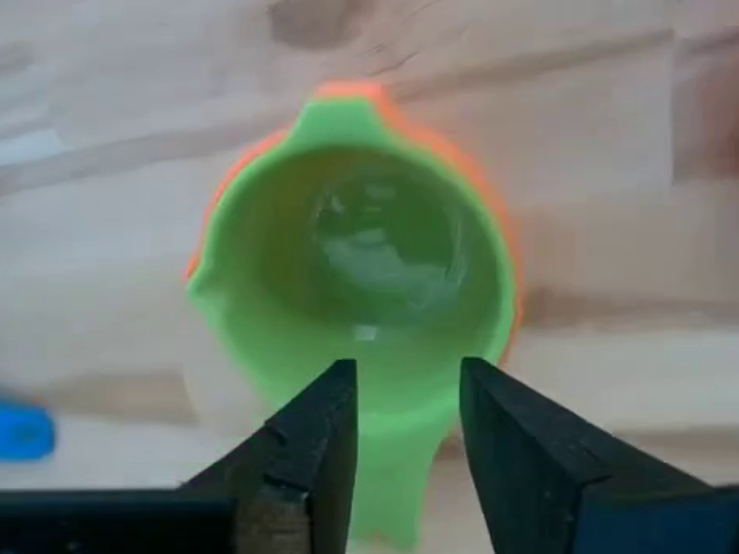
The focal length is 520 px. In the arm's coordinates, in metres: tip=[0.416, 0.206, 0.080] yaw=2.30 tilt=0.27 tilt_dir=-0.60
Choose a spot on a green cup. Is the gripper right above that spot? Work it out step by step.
Green cup: at (354, 289)
Where the gripper would land: (452, 265)
Gap right in the image ≈ -0.032 m
Gap up in the image ≈ -0.012 m
Image right, in the arm's axes = (cos(yaw), sin(yaw)) = (cos(2.30), sin(2.30)) = (-0.666, 0.746)
Image up, in the arm's axes = (-sin(yaw), cos(yaw)) = (-0.746, -0.666)
Move = gap right × image right + gap up × image up = -0.032 × (-0.666, 0.746) + (-0.012) × (-0.746, -0.666) = (0.030, -0.016) m
Target = tip + move = (0.416, 0.206) + (0.030, -0.016) = (0.446, 0.190) m
Length of the move = √(0.030² + (-0.016)²) = 0.034 m
Lined up (within 0.02 m)? 0.034 ≥ 0.02, so no
